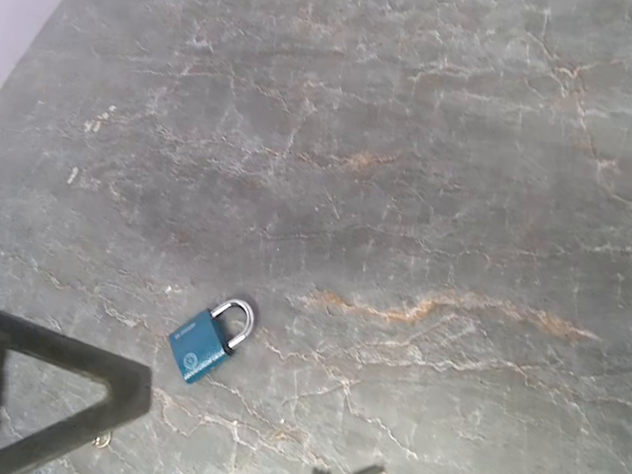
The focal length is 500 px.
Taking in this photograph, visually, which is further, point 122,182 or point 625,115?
point 122,182

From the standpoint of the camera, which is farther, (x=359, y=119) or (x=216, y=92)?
(x=216, y=92)

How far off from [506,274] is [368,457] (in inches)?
5.33

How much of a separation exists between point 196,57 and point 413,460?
1.206 feet

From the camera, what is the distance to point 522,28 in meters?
0.369

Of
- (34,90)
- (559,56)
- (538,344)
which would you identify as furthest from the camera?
(34,90)

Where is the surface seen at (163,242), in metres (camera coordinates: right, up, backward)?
(-0.122, -0.005, -0.407)

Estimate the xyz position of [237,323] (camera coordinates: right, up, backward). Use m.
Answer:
(-0.056, -0.058, -0.361)

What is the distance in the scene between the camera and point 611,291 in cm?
29.2

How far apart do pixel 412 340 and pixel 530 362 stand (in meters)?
0.069

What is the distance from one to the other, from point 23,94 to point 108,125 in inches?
5.24

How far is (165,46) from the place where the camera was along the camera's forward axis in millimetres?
486

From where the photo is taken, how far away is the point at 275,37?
443 millimetres

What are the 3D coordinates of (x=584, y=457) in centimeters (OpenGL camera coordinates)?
(14.4, -11.1, -26.8)

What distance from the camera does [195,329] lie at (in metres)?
0.354

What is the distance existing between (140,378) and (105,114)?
0.370 m

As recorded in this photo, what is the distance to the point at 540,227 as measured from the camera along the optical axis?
31.7cm

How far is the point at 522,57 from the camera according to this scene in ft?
1.184

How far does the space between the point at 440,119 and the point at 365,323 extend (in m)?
0.148

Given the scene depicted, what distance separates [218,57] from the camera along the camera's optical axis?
45.8 cm

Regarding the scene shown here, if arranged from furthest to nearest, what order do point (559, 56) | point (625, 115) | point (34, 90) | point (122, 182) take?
point (34, 90)
point (122, 182)
point (559, 56)
point (625, 115)

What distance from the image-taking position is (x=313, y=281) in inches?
13.90

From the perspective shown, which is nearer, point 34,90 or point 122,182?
point 122,182
